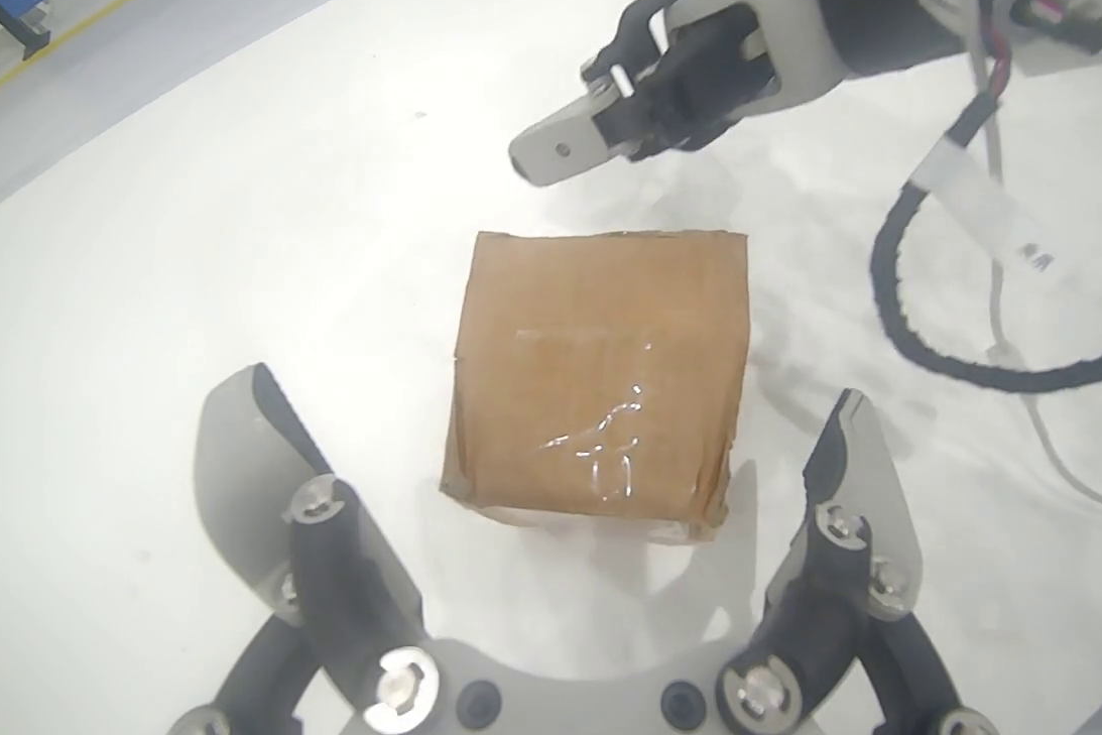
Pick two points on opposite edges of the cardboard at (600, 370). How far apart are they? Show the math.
Physical span ≈ 7.1 cm
Edge pixels: (456, 351), (740, 389)
Apparent span = √((740 - 456)² + (389 - 351)²) = 287 px
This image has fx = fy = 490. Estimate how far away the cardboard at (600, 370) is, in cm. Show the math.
Distance = focal length × physical span / apparent span = 490 × 7.1 / 287 = 12.1 cm
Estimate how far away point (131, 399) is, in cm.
24.9
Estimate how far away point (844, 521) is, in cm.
8.7
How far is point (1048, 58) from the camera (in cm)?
8.8
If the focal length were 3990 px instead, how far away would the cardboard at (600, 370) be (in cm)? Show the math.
Distance = focal length × physical span / apparent span = 3990 × 7.1 / 287 = 98.7 cm
